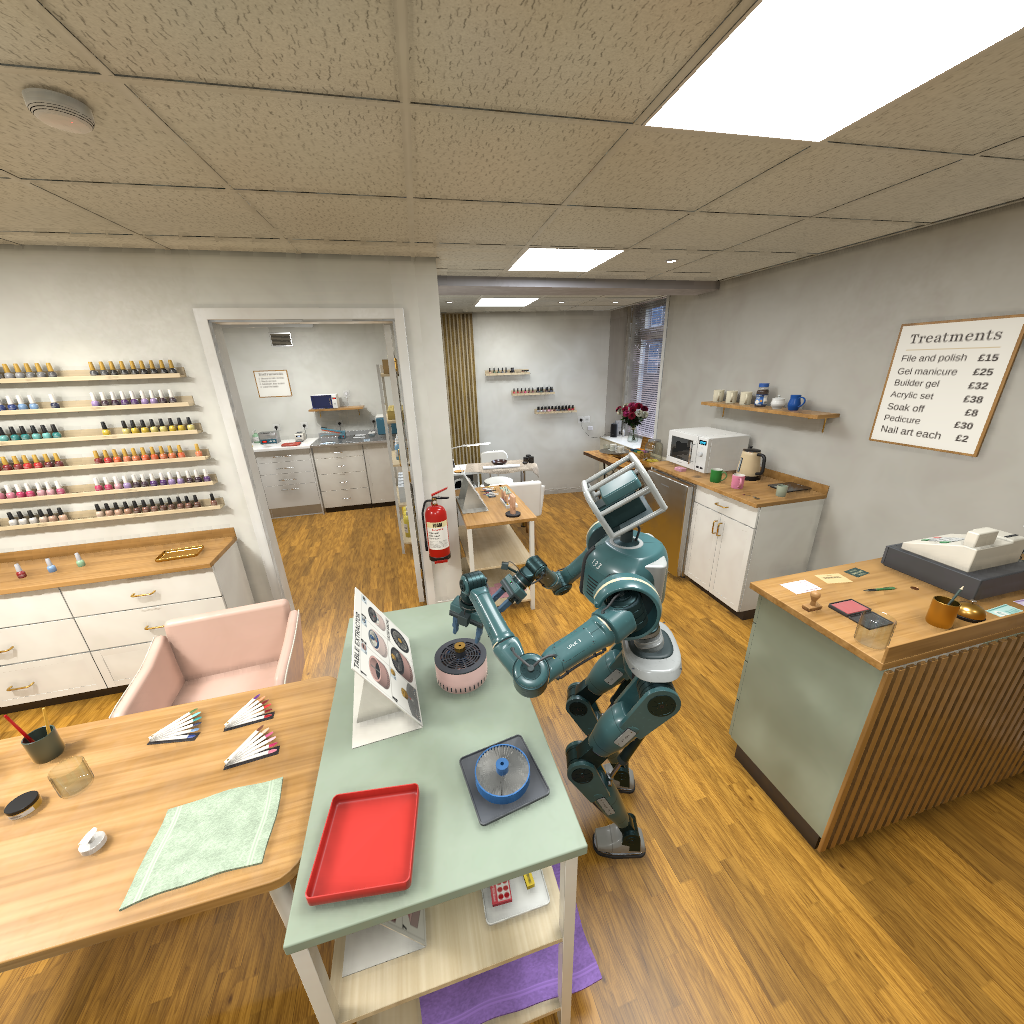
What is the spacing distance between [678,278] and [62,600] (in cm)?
447.0

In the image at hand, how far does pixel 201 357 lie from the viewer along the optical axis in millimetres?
2179

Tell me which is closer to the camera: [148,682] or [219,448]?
[148,682]

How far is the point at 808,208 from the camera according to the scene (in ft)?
5.64

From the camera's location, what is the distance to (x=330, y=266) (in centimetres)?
219.1

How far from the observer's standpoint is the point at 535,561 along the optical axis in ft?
4.52

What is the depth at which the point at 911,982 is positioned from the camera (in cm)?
119.4

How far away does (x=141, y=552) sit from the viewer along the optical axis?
7.656 feet

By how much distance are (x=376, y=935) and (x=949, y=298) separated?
11.109 ft

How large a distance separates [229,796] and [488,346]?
480.6cm

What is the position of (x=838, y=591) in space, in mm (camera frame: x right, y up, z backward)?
(1283, -312, -1561)

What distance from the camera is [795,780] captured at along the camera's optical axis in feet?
5.14

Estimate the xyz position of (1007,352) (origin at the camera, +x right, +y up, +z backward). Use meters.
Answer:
(2.211, 0.712, -1.773)

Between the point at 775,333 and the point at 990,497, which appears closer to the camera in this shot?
the point at 990,497

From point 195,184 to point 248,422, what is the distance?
445.6cm

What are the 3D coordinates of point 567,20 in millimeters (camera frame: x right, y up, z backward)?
(102, 906, -732)

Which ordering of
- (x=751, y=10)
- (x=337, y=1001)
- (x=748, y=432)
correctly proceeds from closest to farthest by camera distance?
1. (x=751, y=10)
2. (x=337, y=1001)
3. (x=748, y=432)

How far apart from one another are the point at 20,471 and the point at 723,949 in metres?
3.73

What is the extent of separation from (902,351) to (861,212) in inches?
31.54

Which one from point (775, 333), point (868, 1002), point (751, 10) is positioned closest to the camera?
point (751, 10)

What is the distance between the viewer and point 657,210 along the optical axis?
167.4cm

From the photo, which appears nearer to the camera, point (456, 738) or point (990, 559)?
point (456, 738)

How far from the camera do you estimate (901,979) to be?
1200 millimetres
